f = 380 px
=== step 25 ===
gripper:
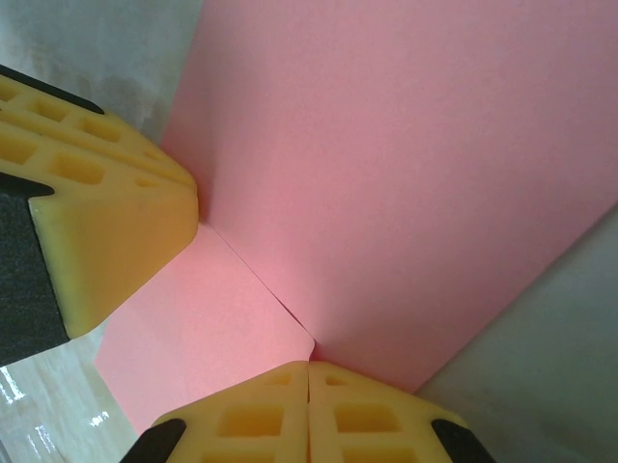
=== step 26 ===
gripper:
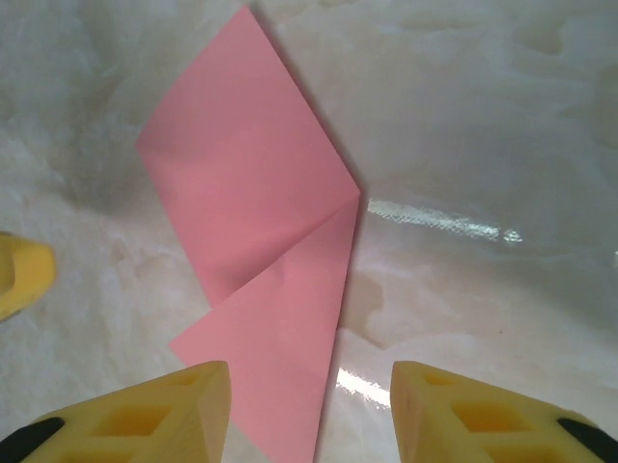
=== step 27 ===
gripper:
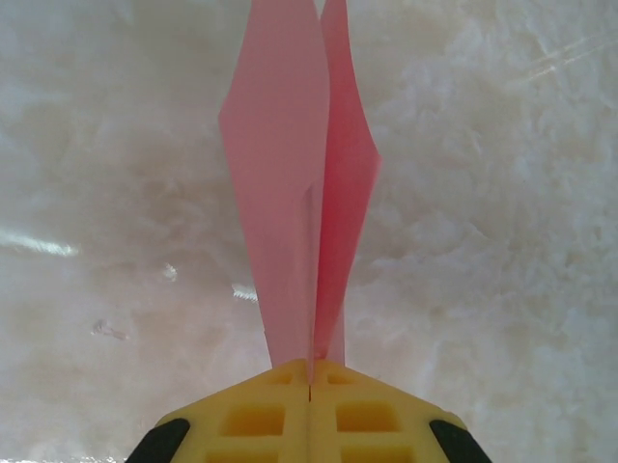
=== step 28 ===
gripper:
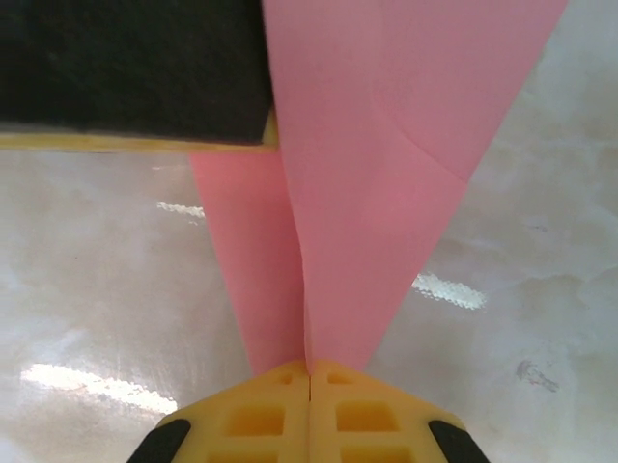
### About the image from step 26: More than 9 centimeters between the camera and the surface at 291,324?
Yes.

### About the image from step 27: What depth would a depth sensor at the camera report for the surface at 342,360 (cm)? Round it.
About 22 centimeters.

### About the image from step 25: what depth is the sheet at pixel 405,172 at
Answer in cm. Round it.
About 7 centimeters.

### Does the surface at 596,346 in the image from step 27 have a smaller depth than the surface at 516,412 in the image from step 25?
No.

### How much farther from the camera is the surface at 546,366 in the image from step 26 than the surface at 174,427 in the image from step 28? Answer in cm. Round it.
5 centimeters.

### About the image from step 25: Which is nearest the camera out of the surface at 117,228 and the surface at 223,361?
The surface at 117,228.

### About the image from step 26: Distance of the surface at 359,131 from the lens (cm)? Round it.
About 14 centimeters.

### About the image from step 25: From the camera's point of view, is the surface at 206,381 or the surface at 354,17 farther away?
The surface at 206,381.

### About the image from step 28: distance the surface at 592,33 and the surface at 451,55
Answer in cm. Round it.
About 4 centimeters.

